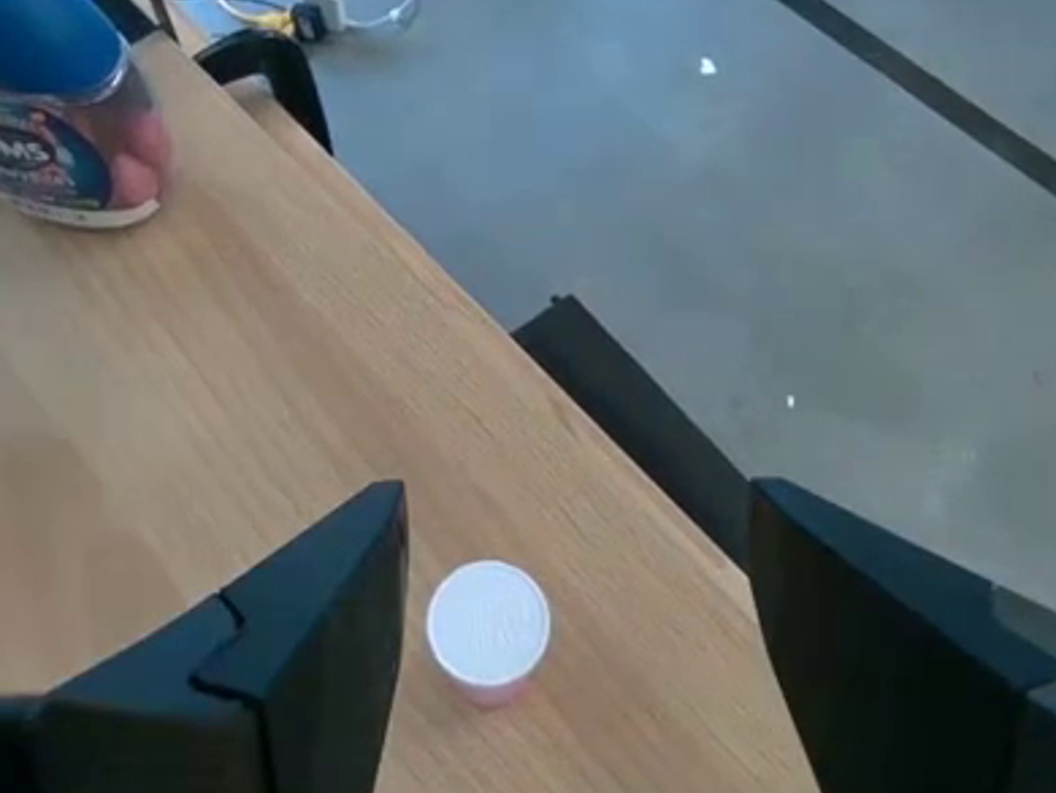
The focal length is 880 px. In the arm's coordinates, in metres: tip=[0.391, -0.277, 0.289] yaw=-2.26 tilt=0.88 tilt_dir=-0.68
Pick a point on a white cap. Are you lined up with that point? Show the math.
White cap: pixel (491, 626)
Where the gripper would land if lowered vertically: (551, 704)
Offset right in the picture ≈ -0.014 m
Offset up in the picture ≈ 0.006 m
Picture right, in the arm's axes = (cos(yaw), sin(yaw)) = (cos(-2.26), sin(-2.26)) = (-0.636, -0.772)
Picture up, in the arm's axes = (-sin(yaw), cos(yaw)) = (0.772, -0.636)
Move = offset right × picture right + offset up × picture up = -0.014 × (-0.636, -0.772) + 0.006 × (0.772, -0.636) = (0.014, 0.007) m
New position = tip + move = (0.391, -0.277) + (0.014, 0.007) = (0.405, -0.270) m
Length of the move = √(0.014² + 0.007²) = 0.016 m
Lined up (within 0.02 m)? 0.016 < 0.02, so yes
